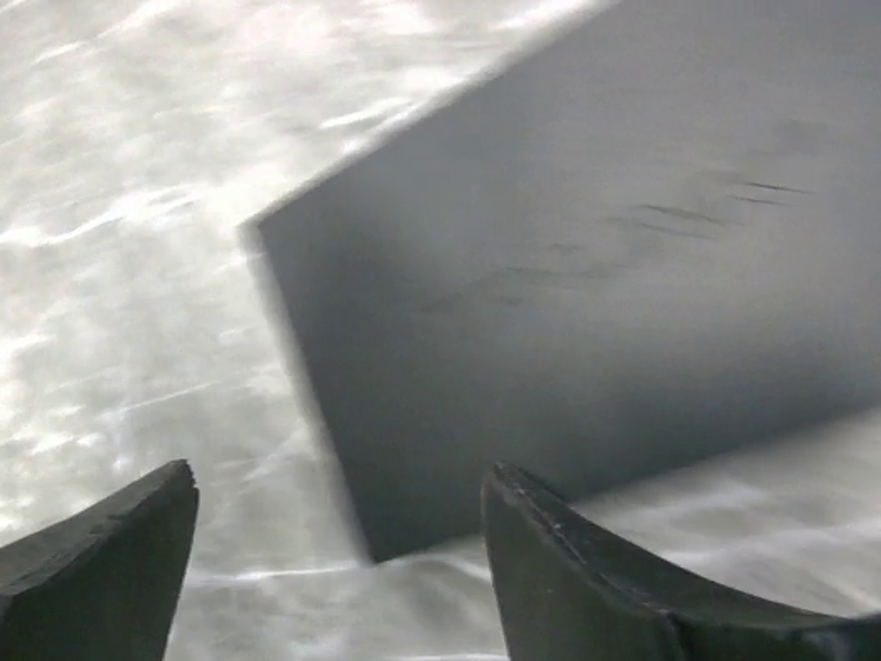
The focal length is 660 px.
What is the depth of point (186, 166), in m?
0.223
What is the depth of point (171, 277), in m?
0.228
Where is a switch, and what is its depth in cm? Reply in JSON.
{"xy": [614, 284], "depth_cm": 16.3}
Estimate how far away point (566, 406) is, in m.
0.170
